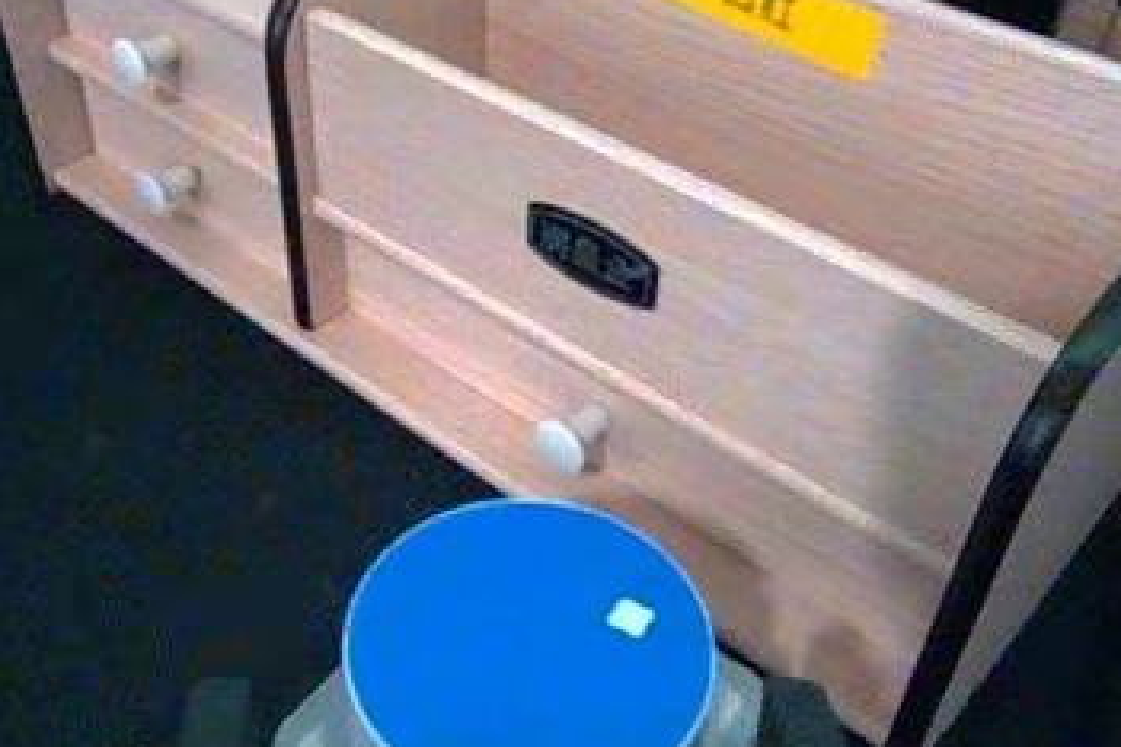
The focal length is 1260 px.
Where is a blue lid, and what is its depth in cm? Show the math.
Location: (531, 662)
Edge pixels: (346, 656), (713, 656)
Span in pixels = 713 − 346 = 367 px
Actual span ≈ 5.2 cm
Depth = focal length × actual span ÷ span in pixels = 1260 × 5.2 ÷ 367 = 17.9 cm
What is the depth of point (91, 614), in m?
0.254
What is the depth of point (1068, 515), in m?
0.217
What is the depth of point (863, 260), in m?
0.192
